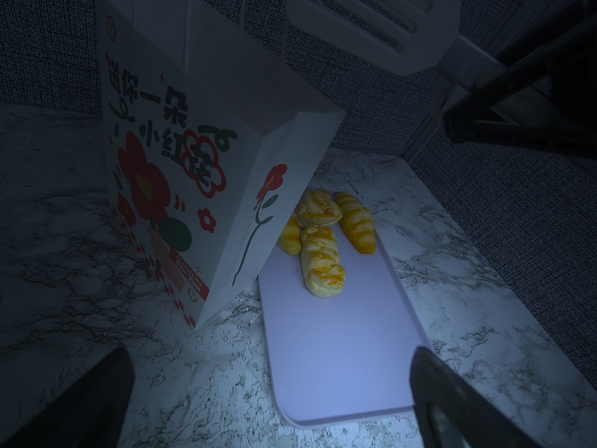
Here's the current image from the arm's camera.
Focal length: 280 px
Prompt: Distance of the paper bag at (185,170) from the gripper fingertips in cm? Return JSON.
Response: {"estimate_cm": 17.4}

